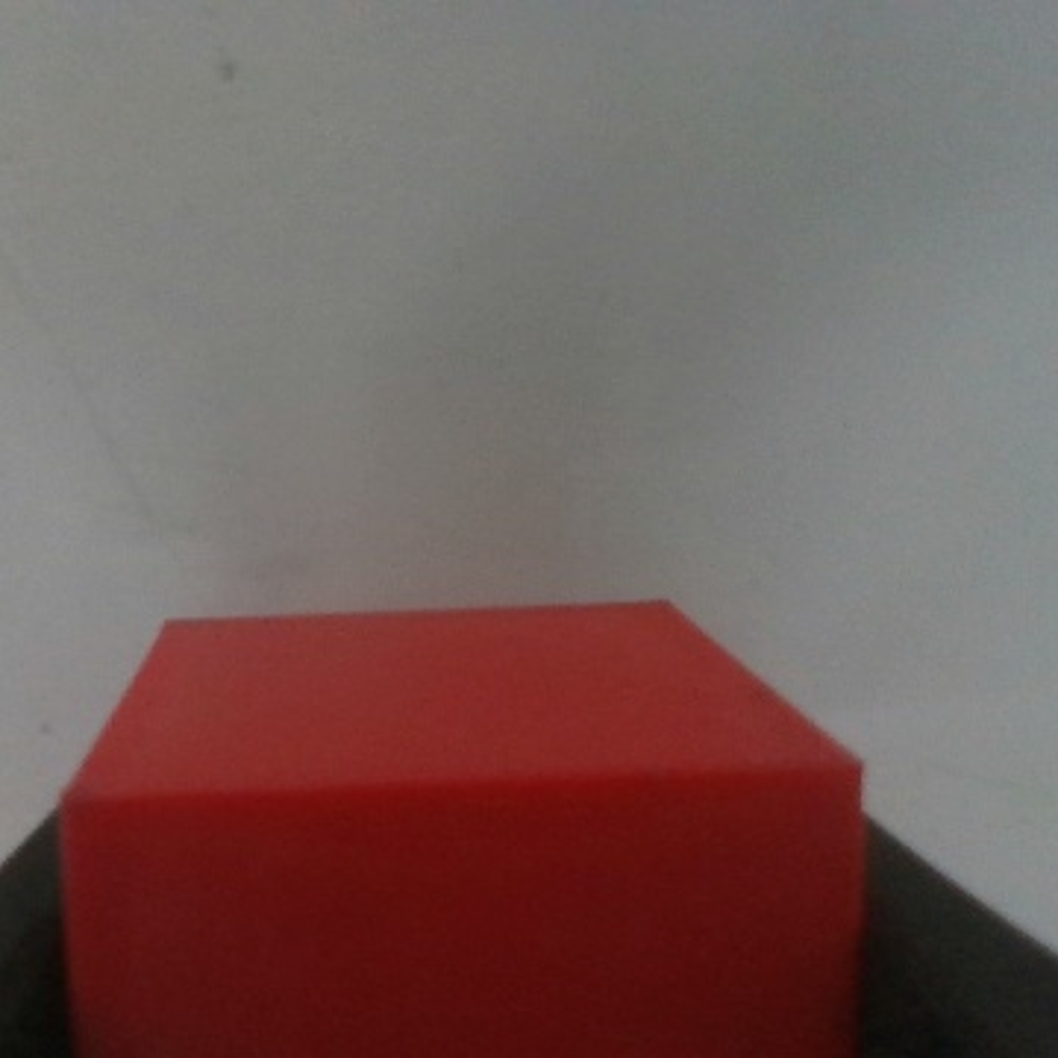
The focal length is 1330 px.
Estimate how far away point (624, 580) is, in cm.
15.9
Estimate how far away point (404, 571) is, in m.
0.155
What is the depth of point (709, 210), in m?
0.154
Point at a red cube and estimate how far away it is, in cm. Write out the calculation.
Position in the image: (459, 824)
Edge pixels: (63, 830), (862, 830)
Apparent size = 862 - 63 = 799 px
Physical size ≈ 5.8 cm
Distance = focal length × physical size / apparent size = 1330 × 5.8 / 799 = 9.7 cm
